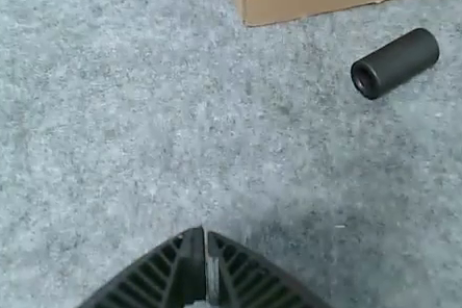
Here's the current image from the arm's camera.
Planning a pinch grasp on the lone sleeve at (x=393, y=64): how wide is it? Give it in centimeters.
1.8 centimeters
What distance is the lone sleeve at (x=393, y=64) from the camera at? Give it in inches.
7.7 inches
